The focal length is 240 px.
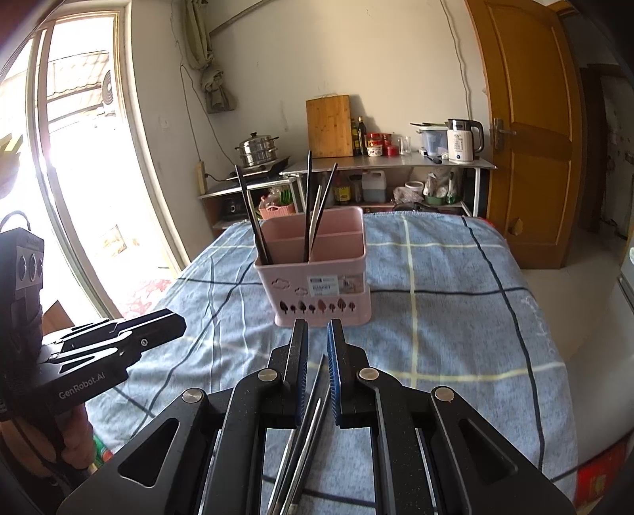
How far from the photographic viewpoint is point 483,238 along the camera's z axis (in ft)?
1.504

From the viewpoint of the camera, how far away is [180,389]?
0.917 ft

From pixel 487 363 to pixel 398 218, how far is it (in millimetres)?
437

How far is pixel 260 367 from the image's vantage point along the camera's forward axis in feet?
0.997

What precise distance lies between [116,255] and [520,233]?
4.962 m

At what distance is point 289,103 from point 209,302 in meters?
1.602

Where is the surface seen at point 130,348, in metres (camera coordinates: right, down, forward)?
(-0.117, 0.052, 0.116)

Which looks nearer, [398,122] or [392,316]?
[392,316]

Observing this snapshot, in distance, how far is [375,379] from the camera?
76 millimetres

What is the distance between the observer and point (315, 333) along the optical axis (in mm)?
341

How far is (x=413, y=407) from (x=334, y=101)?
172.5cm

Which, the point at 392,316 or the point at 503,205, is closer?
the point at 392,316

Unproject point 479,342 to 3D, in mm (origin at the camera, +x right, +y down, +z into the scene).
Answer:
(217, 101, 258)

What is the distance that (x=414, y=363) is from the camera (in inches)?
10.40

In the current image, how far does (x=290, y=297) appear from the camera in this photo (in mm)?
336

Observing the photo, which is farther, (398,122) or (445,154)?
(398,122)

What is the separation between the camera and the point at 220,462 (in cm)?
4.1
